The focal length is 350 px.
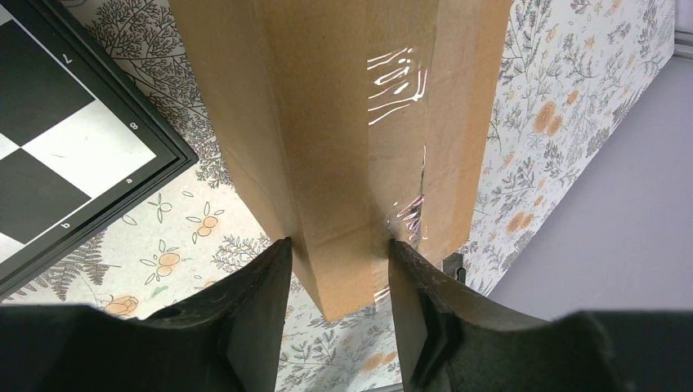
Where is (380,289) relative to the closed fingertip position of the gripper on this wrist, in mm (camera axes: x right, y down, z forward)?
(17, 23, 13)

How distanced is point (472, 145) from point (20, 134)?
0.186 meters

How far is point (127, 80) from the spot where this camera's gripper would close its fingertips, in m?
0.120

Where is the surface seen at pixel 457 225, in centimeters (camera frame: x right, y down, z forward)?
(5.4, 1.3, 17.4)

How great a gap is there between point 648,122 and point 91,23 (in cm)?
74.6

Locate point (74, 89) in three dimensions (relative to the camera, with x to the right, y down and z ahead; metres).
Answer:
(-0.114, -0.046, 0.145)

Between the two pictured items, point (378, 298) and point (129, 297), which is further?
point (129, 297)

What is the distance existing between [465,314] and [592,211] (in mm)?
662

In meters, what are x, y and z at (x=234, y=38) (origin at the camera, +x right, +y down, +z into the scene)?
(-0.030, -0.043, 0.093)

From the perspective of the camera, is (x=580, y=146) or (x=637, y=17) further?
(x=580, y=146)

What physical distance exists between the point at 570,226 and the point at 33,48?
27.87 inches

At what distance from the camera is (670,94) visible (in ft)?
1.860

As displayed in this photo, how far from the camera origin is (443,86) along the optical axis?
0.385 feet

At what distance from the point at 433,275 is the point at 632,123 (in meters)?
0.691

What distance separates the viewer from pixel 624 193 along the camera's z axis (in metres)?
0.576

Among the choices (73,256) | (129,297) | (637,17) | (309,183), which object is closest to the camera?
(309,183)

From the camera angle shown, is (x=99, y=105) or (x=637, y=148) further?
(x=637, y=148)

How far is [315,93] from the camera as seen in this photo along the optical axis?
91mm

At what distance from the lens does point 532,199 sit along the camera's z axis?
537mm

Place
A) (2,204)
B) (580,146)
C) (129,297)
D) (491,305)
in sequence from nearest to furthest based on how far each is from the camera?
1. (491,305)
2. (2,204)
3. (129,297)
4. (580,146)

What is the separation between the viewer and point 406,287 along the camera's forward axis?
3.82 inches

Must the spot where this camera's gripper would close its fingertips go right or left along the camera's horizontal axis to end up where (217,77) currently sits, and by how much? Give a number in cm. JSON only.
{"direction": "left", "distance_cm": 4.7}

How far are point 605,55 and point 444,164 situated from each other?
0.444 m

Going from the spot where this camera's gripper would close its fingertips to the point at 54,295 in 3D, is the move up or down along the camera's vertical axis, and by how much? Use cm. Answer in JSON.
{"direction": "down", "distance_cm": 3.8}

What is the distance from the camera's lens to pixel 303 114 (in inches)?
3.66

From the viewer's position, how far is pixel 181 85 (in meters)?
0.186

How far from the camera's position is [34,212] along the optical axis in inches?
6.29
